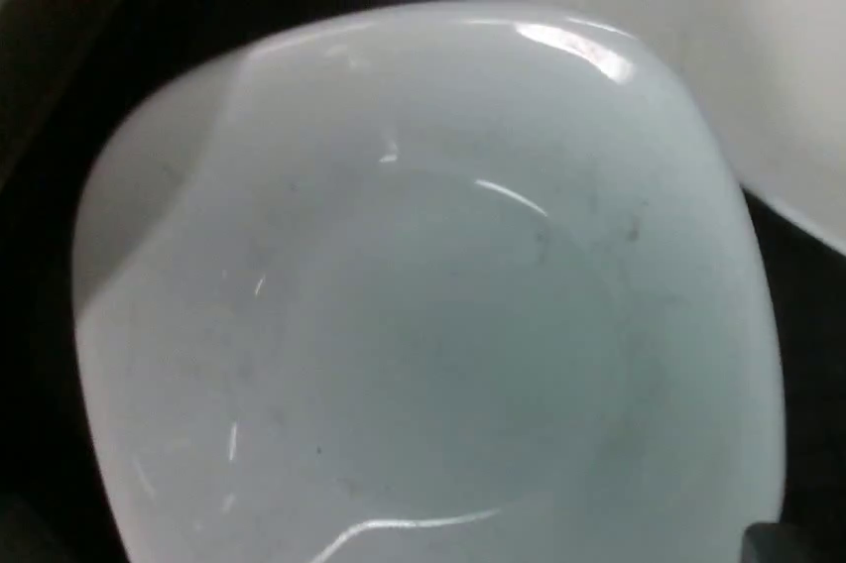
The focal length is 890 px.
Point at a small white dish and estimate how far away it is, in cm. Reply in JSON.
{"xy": [424, 330], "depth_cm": 18.8}
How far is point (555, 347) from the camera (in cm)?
18.8
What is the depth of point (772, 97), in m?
0.19
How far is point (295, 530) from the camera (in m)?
0.18
